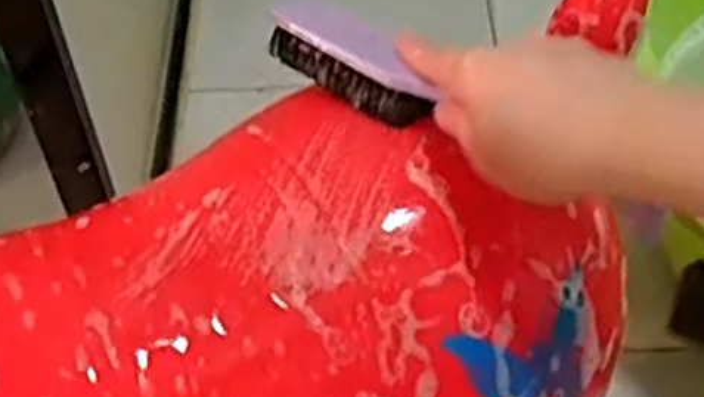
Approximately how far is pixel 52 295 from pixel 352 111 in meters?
0.166

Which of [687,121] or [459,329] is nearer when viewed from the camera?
[687,121]

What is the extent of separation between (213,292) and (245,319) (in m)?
0.020

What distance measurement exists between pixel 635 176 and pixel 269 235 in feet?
0.562

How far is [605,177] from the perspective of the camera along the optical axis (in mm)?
376

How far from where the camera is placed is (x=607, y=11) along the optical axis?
1.627ft

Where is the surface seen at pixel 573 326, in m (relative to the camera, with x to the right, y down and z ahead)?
(0.107, 0.062, 0.482)

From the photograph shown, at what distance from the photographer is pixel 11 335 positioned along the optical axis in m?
0.417

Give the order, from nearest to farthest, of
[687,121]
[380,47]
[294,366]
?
[687,121], [294,366], [380,47]

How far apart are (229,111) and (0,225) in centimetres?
21.7

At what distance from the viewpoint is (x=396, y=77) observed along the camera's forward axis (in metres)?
0.471

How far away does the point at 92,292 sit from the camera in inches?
17.56

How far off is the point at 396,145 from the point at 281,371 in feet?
0.391

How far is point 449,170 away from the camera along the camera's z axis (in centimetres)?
46.7

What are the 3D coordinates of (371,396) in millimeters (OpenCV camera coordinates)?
(9, 88, 445)

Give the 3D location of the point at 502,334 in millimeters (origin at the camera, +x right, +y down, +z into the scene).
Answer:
(69, 62, 458)

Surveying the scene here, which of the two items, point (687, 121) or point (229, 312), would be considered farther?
point (229, 312)

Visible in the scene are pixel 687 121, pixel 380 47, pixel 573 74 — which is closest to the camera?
pixel 687 121

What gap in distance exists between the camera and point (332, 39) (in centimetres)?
49.6

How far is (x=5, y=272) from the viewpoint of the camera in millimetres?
443

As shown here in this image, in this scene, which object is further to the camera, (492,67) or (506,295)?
(506,295)

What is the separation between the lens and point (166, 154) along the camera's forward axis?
862 mm

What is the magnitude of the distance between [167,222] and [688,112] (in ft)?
0.807
